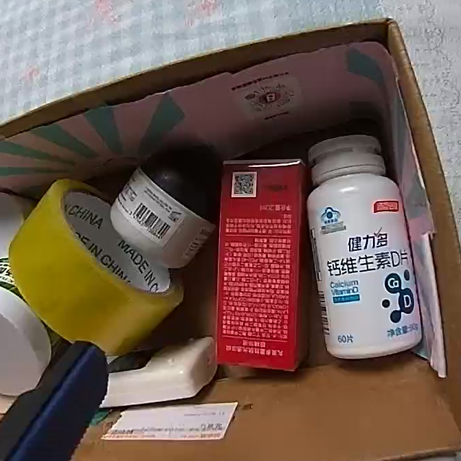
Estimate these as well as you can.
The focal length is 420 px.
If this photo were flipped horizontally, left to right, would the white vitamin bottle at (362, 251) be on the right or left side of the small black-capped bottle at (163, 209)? Left
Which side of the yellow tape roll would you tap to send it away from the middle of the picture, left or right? Right
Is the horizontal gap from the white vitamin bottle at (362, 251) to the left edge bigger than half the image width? Yes
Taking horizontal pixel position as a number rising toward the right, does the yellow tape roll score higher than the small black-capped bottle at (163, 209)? No
